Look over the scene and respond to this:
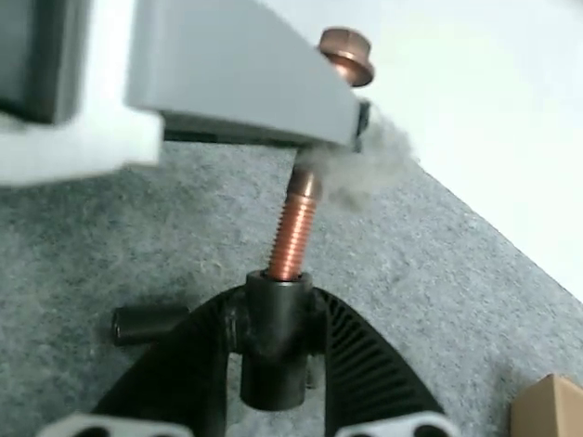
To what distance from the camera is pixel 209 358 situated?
9.3 cm

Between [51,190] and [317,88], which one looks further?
[51,190]

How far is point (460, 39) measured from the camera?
41.5 cm

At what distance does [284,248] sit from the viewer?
11.0 cm

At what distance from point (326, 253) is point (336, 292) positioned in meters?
0.034

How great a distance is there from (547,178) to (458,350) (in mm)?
218

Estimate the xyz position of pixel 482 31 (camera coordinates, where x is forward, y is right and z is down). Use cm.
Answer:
(40.1, 18.4, -18.1)

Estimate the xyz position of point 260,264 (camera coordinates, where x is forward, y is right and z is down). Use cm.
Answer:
(27.0, -2.0, 3.0)

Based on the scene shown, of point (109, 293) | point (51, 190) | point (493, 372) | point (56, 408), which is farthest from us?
point (493, 372)

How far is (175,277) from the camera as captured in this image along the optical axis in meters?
0.237

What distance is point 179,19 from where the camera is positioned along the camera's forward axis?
0.060m

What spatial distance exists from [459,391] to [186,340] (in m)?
0.231

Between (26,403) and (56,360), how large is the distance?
0.065 feet

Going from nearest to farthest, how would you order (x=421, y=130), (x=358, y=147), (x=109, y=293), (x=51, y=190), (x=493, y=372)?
1. (x=358, y=147)
2. (x=109, y=293)
3. (x=51, y=190)
4. (x=493, y=372)
5. (x=421, y=130)

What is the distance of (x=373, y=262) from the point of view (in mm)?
323

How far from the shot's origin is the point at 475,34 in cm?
40.5

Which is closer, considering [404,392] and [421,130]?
[404,392]

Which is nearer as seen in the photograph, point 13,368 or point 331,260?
point 13,368

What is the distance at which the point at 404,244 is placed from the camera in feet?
1.172

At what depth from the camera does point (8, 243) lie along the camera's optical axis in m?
0.211

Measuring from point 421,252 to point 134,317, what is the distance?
0.245 meters

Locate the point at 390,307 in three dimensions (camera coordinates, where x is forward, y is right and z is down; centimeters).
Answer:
(29.4, 7.0, 6.3)

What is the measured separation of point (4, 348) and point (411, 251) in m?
0.285
